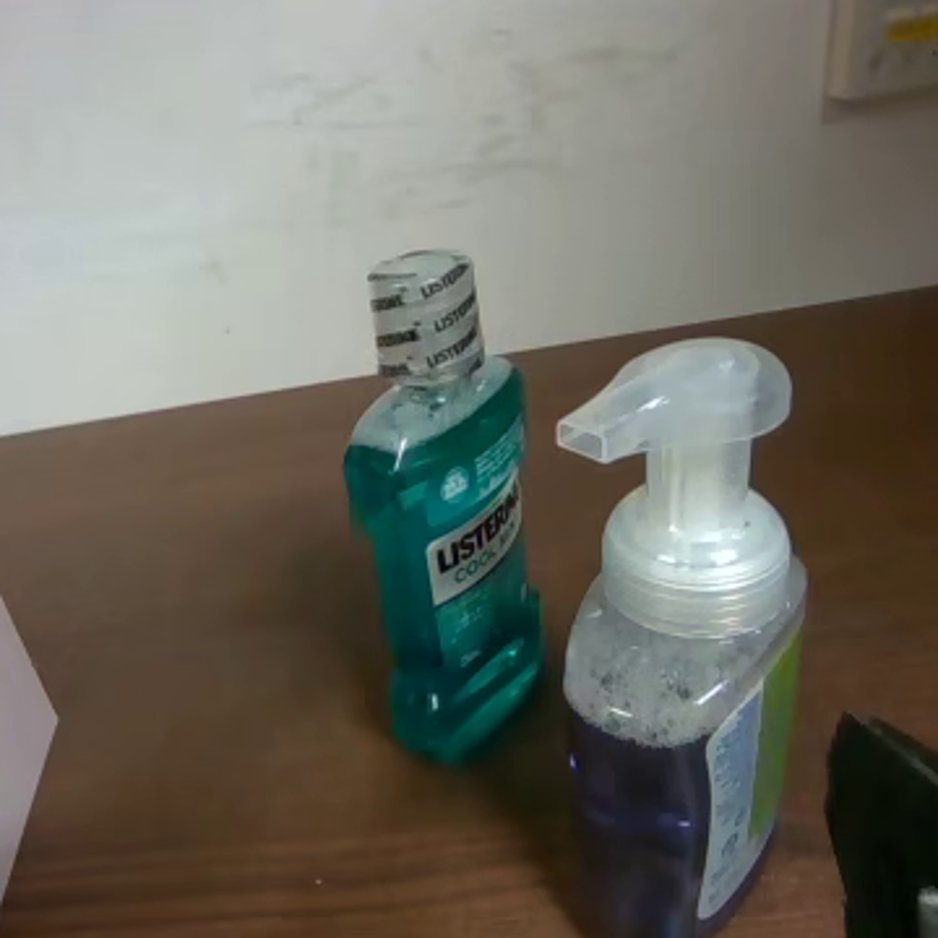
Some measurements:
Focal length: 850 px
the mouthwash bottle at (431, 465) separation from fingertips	0.16 m
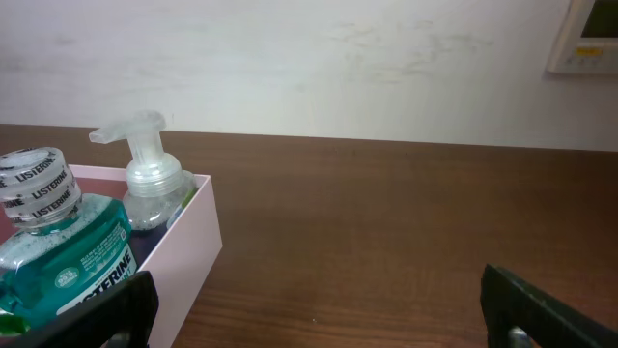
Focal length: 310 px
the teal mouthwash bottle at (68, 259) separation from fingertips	0.15 m
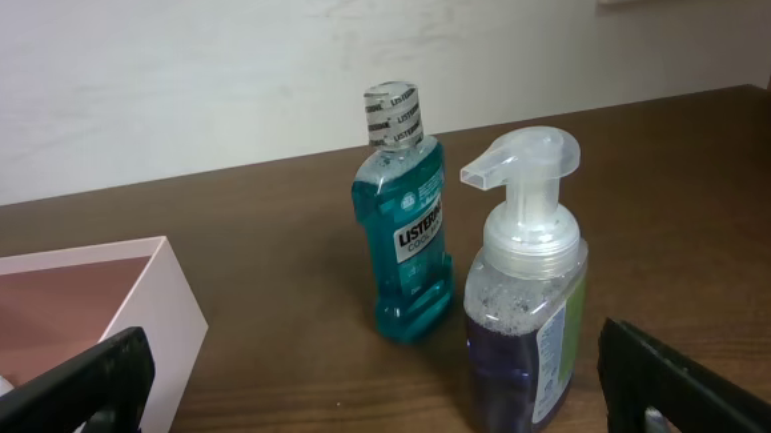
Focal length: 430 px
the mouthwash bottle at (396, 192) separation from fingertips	0.16 m
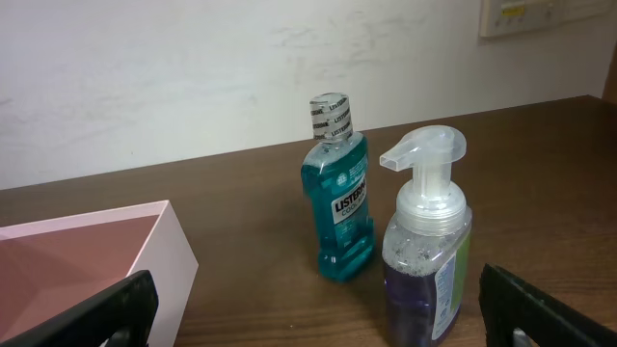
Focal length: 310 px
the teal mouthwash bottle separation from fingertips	0.16 m
